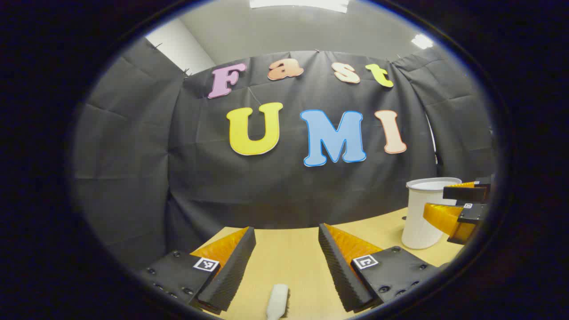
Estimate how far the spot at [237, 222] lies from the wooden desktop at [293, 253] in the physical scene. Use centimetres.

Roughly 52.8cm.

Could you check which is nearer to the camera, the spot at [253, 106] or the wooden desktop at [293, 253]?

Should be the wooden desktop at [293, 253].

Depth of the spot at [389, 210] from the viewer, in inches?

32.6in from the camera.

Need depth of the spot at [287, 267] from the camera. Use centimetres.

That's 38.2cm.

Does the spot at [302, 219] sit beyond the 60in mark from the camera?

Nope.

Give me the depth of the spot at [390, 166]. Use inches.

Maybe 33.2in.

